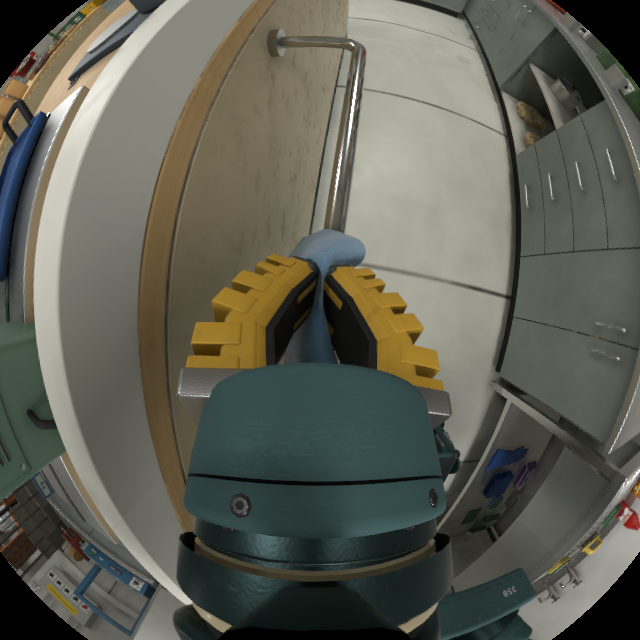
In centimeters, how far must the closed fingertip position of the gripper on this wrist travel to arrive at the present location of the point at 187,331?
12.8

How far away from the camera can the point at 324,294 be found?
0.371 ft

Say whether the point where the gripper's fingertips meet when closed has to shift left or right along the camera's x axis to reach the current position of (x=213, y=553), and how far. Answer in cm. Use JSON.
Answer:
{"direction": "left", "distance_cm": 1.8}

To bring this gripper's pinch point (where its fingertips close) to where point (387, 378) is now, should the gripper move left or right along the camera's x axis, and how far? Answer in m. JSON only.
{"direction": "right", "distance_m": 0.016}

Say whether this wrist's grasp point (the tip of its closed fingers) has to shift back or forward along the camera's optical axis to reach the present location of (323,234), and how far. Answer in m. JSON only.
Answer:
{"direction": "forward", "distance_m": 0.037}

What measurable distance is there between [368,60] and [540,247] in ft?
4.510

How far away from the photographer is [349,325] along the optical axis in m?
0.096

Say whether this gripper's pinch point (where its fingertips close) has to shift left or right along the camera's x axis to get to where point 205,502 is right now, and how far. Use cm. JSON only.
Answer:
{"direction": "left", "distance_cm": 1.9}

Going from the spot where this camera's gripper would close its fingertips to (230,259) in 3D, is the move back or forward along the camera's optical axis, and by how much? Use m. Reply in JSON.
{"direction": "forward", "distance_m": 0.126}

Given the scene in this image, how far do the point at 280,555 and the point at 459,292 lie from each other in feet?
3.739

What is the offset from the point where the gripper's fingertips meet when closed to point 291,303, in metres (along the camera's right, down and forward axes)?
(-0.009, 0.005, -0.028)

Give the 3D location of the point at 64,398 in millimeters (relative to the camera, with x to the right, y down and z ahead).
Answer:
(-127, 39, 64)

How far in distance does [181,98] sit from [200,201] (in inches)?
3.44

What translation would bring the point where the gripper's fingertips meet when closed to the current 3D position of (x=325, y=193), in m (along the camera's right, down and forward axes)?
(0.025, -0.531, 0.805)

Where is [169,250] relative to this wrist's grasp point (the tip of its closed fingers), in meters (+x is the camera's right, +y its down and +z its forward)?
(-0.103, -0.037, 0.020)

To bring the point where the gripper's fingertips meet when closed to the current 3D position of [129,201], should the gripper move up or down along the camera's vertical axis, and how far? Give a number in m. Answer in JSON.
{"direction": "up", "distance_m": 0.053}

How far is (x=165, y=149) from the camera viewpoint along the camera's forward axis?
0.327 ft

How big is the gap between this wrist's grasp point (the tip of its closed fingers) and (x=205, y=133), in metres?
0.162

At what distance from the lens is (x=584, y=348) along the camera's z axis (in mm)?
419

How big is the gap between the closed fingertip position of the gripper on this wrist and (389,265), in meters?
0.913
